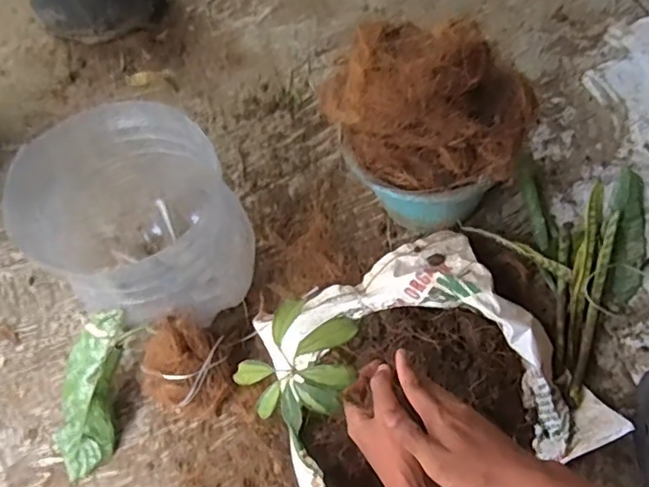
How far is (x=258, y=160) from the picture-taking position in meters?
1.07

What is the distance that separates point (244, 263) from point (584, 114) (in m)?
0.64

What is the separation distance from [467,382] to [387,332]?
0.13 metres

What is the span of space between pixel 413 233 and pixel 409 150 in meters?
0.18

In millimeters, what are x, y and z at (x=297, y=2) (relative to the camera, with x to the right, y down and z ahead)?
(-44, -471, 1273)

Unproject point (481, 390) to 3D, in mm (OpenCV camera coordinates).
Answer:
(212, 197, 764)

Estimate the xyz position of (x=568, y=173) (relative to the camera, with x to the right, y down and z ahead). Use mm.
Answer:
(405, -117, 957)

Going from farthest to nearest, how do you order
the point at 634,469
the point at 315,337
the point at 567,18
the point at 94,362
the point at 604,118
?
the point at 567,18 > the point at 604,118 > the point at 94,362 > the point at 634,469 > the point at 315,337

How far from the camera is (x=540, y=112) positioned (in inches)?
40.89

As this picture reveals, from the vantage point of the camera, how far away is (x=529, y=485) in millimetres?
428

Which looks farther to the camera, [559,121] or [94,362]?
[559,121]

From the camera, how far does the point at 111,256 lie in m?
0.99

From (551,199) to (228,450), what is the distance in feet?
2.05

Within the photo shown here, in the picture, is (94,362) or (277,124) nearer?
(94,362)

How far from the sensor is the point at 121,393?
0.89 metres

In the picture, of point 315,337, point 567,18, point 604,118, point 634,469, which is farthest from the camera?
point 567,18

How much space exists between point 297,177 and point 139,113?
0.28m

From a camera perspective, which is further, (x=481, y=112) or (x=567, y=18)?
(x=567, y=18)

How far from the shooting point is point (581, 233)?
87.7cm

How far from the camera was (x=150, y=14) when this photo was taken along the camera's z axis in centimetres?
121.8

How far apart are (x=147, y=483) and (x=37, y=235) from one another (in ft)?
1.14

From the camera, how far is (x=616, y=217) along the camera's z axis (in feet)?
2.88

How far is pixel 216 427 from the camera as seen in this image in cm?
83.3
